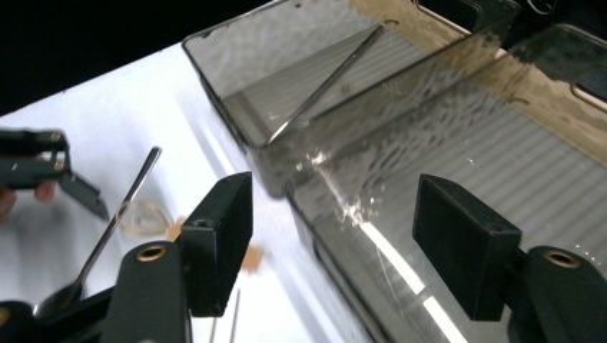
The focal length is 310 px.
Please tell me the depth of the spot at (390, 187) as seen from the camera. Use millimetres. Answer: Approximately 262 mm
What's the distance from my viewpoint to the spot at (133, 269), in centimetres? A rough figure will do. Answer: Approximately 6 cm
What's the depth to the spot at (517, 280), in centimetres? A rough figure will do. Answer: Approximately 6 cm
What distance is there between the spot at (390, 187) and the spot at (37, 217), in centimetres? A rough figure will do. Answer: Approximately 32 cm
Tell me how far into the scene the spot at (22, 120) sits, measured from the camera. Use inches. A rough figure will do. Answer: Approximately 14 in
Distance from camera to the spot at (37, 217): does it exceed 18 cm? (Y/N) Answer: Y
